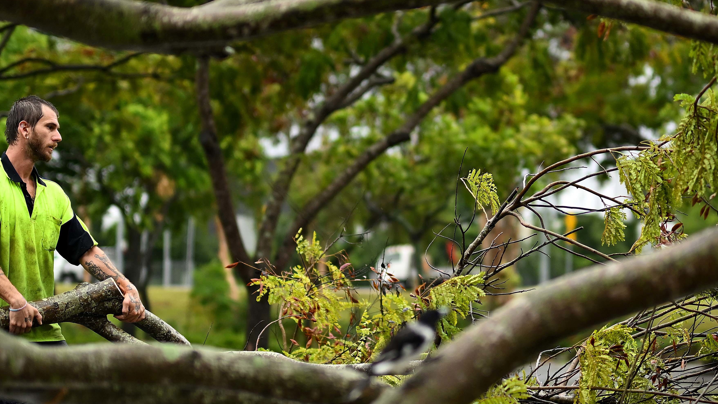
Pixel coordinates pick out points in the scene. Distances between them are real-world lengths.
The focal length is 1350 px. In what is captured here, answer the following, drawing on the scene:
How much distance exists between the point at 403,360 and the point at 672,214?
9.81ft

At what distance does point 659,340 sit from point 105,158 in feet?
82.7

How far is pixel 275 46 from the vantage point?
1650cm

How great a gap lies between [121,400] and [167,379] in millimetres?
125

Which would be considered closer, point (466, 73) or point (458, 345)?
point (458, 345)

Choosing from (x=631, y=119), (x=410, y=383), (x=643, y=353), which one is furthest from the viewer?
(x=631, y=119)

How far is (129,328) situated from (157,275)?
7314 centimetres

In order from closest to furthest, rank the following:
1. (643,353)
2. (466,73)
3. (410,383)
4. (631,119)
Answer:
(410,383), (643,353), (466,73), (631,119)

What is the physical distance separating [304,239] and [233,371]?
11.3 ft

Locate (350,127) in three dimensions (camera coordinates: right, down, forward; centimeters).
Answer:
(-16, -152, 2757)

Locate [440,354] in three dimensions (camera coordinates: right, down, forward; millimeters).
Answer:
(172, 320, 2850)

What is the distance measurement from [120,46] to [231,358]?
79cm

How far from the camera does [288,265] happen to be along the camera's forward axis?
57.9ft

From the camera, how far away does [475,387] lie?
111 inches

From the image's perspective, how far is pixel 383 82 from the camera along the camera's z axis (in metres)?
17.4

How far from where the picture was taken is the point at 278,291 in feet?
21.4

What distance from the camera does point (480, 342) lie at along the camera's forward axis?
9.33 feet

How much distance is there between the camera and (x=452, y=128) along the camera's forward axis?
2697 centimetres

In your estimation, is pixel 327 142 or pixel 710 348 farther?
pixel 327 142

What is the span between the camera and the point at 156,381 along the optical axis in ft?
10.1

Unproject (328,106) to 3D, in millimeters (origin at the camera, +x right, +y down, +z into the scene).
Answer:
(-365, -1148, 16186)

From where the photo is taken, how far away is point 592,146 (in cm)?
2779

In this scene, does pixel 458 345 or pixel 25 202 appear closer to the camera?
pixel 458 345
